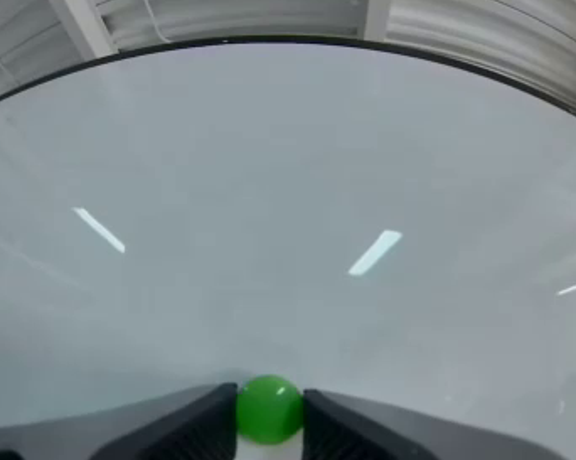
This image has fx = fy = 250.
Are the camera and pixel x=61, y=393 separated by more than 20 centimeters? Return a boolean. False
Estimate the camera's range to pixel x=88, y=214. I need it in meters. About 0.153 meters from the camera.
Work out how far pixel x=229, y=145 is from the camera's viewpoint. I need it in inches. I'd say 7.1 inches.
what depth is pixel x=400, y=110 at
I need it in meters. It's about 0.205 meters away.
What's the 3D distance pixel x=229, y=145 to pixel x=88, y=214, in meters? About 0.115 meters.
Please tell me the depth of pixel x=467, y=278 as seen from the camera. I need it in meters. The depth is 0.135 meters.
